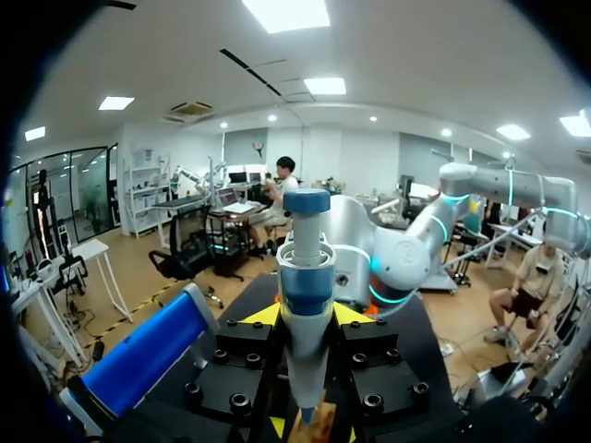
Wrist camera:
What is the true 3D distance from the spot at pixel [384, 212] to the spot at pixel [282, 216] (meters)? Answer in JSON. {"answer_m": 1.30}
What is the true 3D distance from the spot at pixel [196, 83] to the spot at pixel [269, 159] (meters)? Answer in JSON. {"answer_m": 3.56}
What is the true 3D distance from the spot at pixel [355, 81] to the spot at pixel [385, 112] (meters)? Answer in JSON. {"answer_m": 1.27}
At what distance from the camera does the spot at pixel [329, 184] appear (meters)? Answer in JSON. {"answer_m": 4.08}
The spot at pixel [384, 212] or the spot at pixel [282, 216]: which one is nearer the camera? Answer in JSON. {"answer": "spot at pixel [384, 212]"}
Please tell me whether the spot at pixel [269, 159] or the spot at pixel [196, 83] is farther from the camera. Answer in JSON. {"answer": "spot at pixel [269, 159]"}
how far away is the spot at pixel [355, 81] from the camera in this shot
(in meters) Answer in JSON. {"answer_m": 2.22}
